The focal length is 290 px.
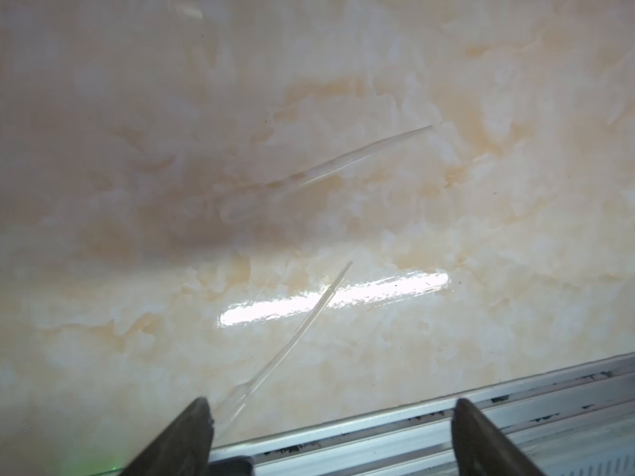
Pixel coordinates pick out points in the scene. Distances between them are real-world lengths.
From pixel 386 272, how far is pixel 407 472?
0.526 ft

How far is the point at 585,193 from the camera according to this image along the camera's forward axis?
21.9 centimetres

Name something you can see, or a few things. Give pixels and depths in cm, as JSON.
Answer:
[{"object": "metal rail", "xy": [511, 422], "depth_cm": 24.5}]

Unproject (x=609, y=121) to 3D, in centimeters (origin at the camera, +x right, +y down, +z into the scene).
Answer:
(21.6, -8.0, 21.2)

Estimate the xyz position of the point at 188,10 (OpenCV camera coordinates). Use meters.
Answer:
(-0.067, -0.112, 0.161)

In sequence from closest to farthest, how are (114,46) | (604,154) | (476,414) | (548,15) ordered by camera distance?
(476,414), (114,46), (548,15), (604,154)

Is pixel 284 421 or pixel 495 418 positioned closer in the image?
pixel 284 421

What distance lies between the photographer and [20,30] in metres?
0.15

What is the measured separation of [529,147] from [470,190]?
0.05 metres

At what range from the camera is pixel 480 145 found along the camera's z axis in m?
0.20

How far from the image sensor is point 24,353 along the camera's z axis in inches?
6.90

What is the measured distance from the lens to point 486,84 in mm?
193

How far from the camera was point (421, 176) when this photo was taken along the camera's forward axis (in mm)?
196

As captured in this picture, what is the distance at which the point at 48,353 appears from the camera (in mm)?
177

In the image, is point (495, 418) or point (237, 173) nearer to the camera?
point (237, 173)

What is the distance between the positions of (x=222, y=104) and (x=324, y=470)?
247 millimetres

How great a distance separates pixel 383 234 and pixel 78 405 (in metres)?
0.22

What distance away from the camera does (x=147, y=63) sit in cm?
16.2
